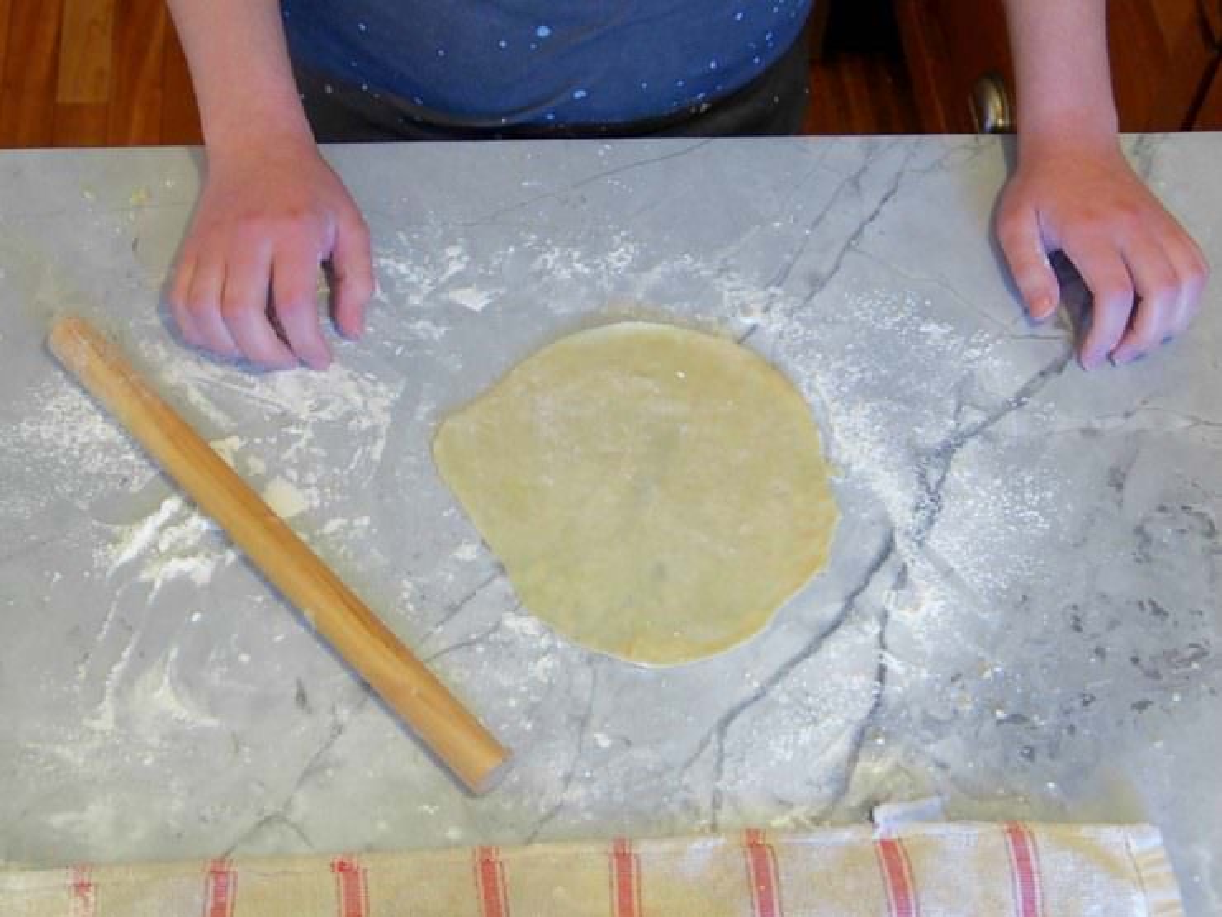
[request] Give me the range from the camera to the flour tortilla dough at (644,488). [m]
[reply] 1.51
[request] What's the depth to the wooden rolling pin at (283,555) (m)?
[reply] 1.44
[request] How much distance separates the camera from point (18,560) (m)?
[reply] 1.46
